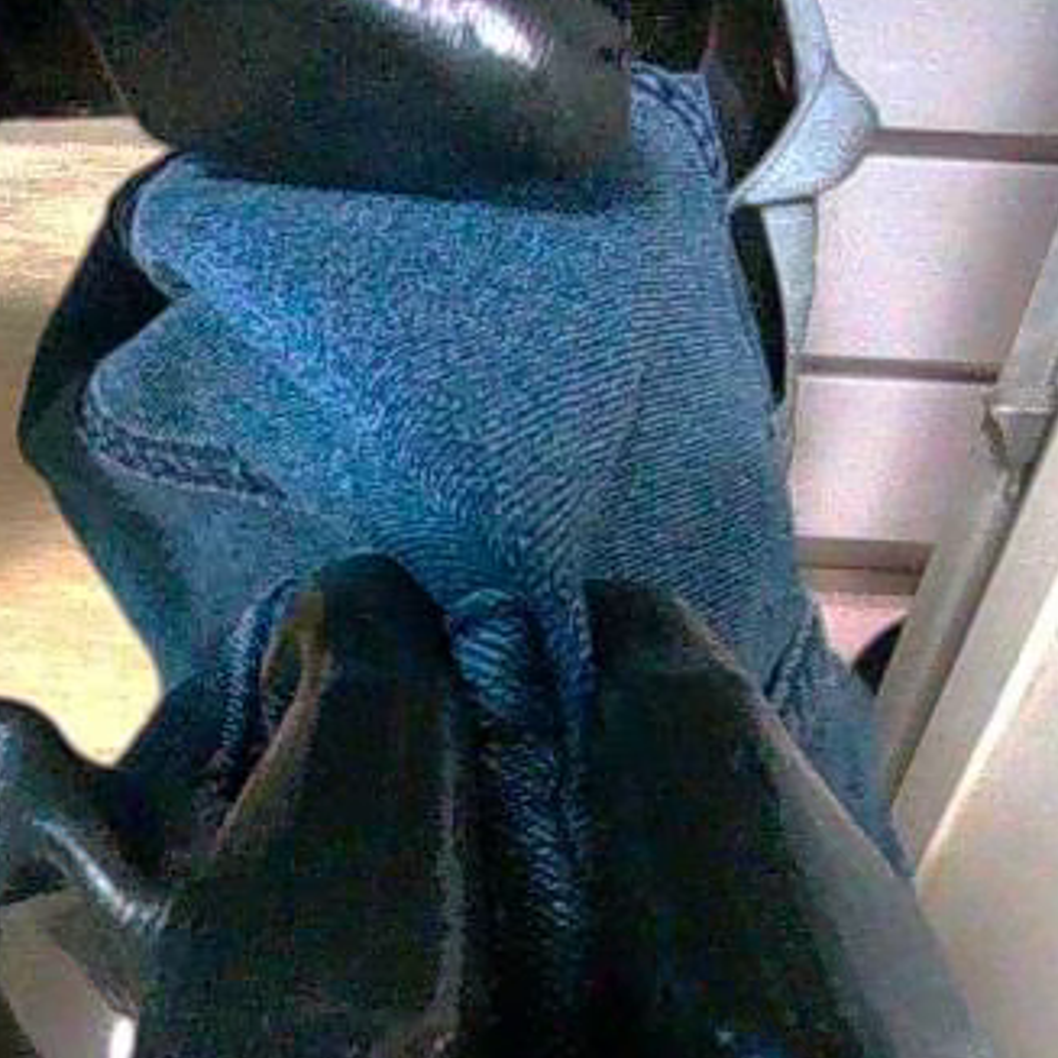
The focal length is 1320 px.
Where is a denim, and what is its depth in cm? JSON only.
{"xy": [509, 393], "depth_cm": 9.7}
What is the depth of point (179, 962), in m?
0.06
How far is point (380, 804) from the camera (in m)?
0.07
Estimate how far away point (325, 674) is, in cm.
7.4
